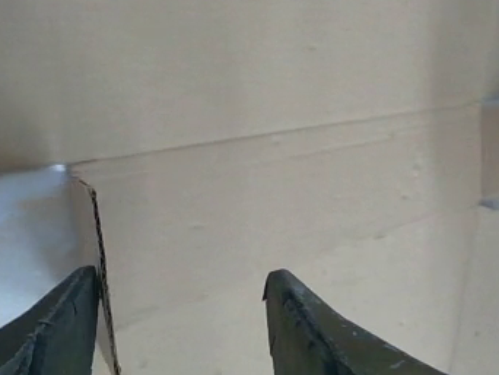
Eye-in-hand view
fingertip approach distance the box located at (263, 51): 11.2 cm
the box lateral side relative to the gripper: right
